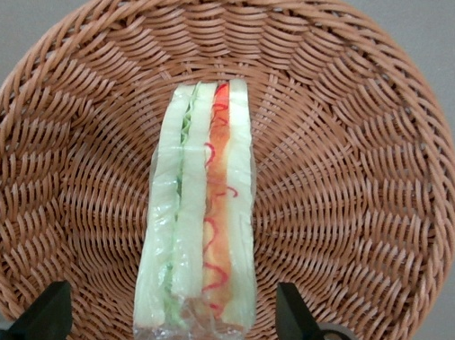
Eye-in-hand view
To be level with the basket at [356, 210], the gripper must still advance 8.9 centimeters.
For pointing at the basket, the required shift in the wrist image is up.
